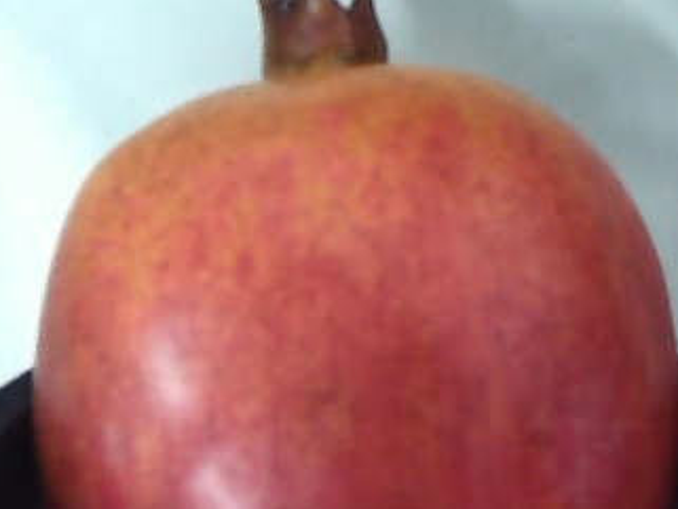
- For the spot at (645, 32) and the spot at (307, 457), which is farther from the camera?
- the spot at (645, 32)
- The spot at (353, 360) to the spot at (265, 254), how far?
- about 1.3 centimeters
- What's the length of the vector from the spot at (307, 457) to the spot at (415, 463)?
- about 0.9 centimeters
- Depth estimate for the spot at (353, 360), please.
- about 8.4 centimeters
- For this image, determine the depth of the spot at (235, 326).
- about 8.7 centimeters
- What is the distance between the camera and the spot at (415, 463)?
- about 8.5 centimeters
